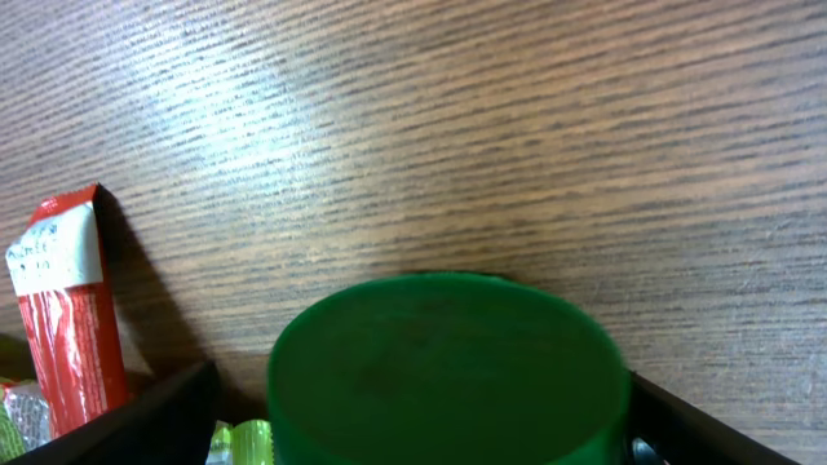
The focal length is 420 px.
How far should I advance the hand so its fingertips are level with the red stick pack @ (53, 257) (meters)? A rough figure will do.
0.04 meters
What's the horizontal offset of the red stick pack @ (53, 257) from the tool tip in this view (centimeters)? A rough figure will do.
11 centimeters to the left
